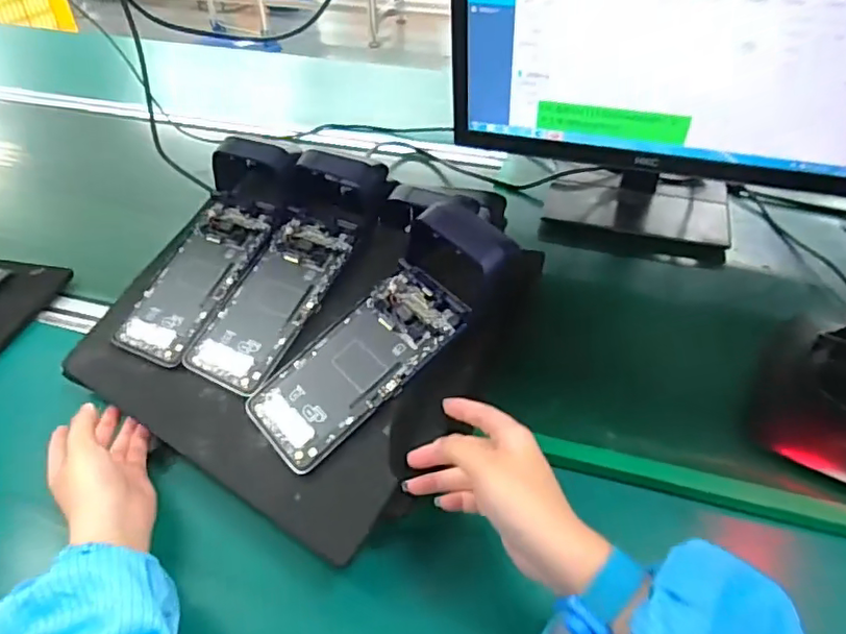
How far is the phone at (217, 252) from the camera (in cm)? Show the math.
Edge pixels: (268, 141), (148, 361)
Actual size parallel to the image plane ≈ 22.1 cm
Size in pixels = √((268 - 148)² + (361 - 141)²) = 251 px
Focal length ≈ 610 px
Depth = focal length · actual size / size in pixels = 610 · 22.1 / 251 = 53.7 cm
